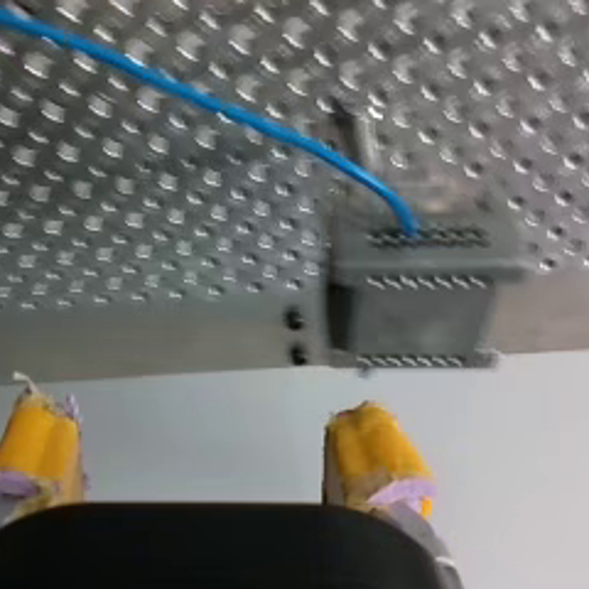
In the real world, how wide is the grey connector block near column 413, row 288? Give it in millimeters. I'd say 39 mm.
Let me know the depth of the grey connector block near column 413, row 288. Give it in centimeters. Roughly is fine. The depth is 18 cm.
